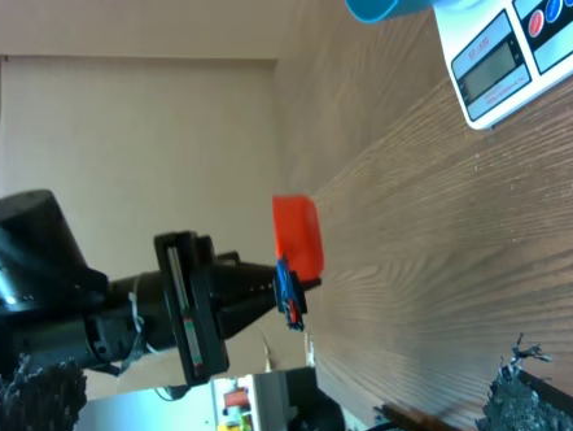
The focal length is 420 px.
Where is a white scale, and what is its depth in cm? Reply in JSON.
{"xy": [519, 43], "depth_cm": 28.3}
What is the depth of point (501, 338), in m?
0.357
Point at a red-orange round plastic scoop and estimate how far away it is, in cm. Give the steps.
Position in the image: (297, 233)
Edges: (294, 196), (302, 281)
Apparent span = √((302 - 294)² + (281 - 196)²) = 85 px
Real span ≈ 5.7 cm
Depth = focal length · real span / apparent span = 420 · 5.7 / 85 = 28.2 cm
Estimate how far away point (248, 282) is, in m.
0.276
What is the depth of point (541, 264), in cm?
30.7
